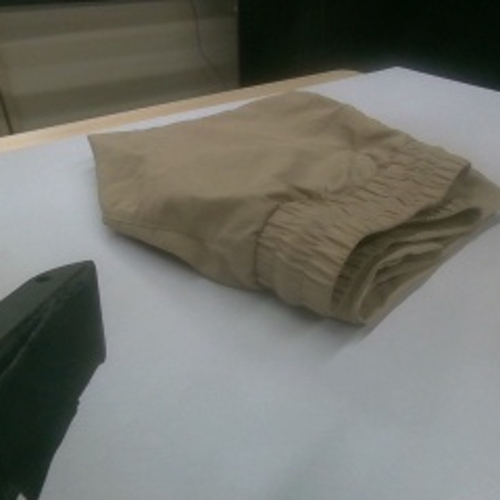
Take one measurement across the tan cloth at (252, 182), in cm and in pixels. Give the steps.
Actual size ≈ 26.9 cm
Endpoints: (104, 133), (452, 249)
Apparent size = √((452 − 104)² + (249 − 133)²) = 367 px
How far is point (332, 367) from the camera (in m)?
0.202
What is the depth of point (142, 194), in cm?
27.2
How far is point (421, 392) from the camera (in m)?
0.192
